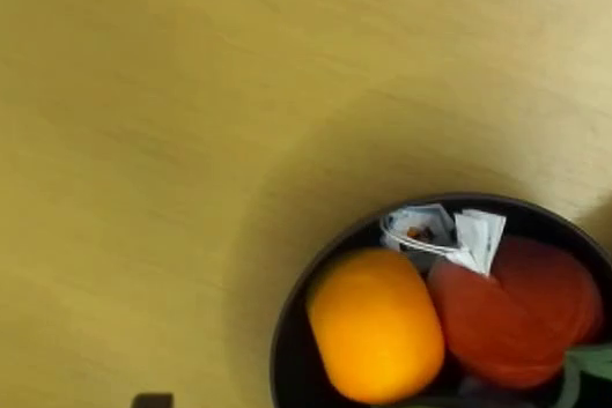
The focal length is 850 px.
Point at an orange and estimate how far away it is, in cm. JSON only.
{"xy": [371, 313], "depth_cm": 38.0}
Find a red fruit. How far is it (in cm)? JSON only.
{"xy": [521, 313], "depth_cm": 37.2}
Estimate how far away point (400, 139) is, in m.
0.423
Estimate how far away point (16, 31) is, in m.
0.419
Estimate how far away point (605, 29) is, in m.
0.397
